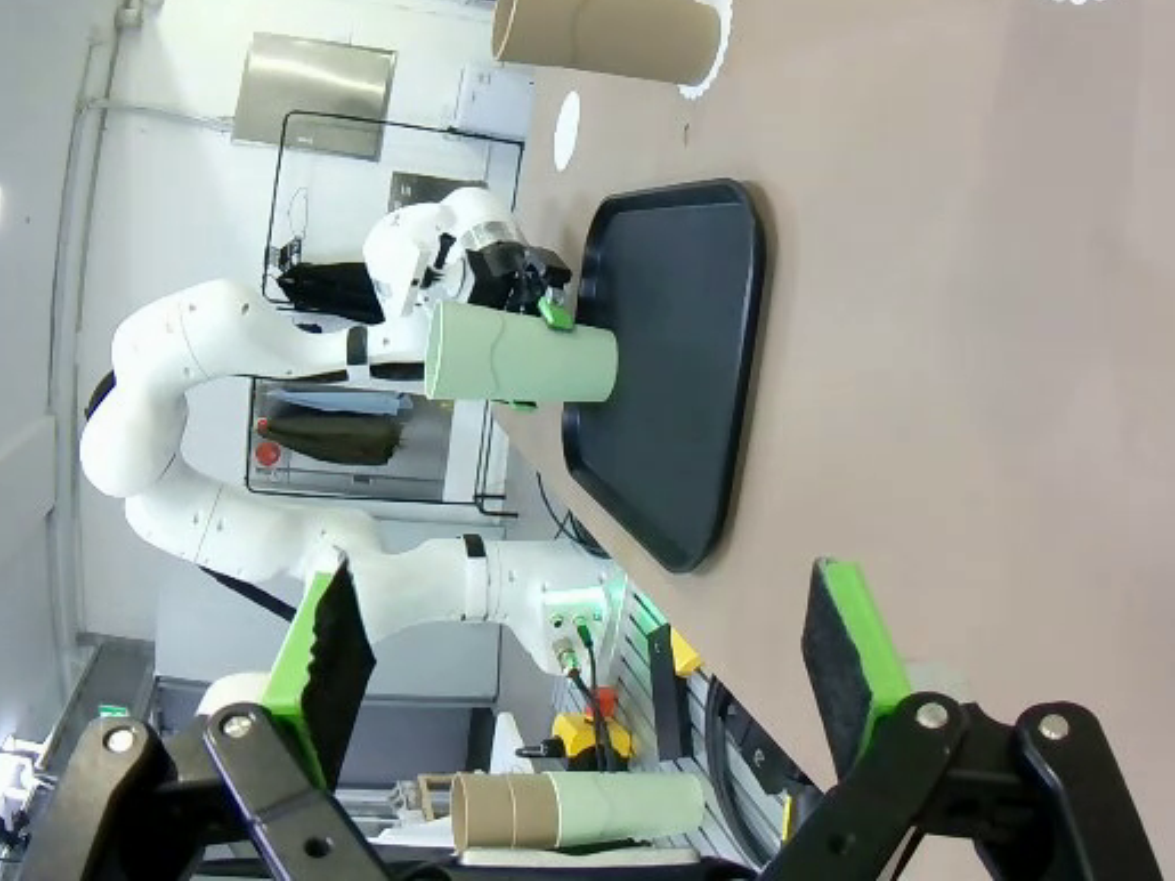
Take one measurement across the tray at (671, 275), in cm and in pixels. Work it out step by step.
Physical size ≈ 26.3 cm
Opposite edges: (639, 541), (683, 186)
Apparent size = √((683 − 639)² + (541 − 186)²) = 358 px
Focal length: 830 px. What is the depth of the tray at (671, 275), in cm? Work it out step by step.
Distance = focal length × physical size / apparent size = 830 × 26.3 / 358 = 61.0 cm
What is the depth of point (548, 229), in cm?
99.7
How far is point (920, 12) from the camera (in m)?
0.356
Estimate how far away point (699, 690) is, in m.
0.806
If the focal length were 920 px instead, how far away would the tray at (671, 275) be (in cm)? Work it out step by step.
Distance = focal length × physical size / apparent size = 920 × 26.3 / 358 = 67.6 cm
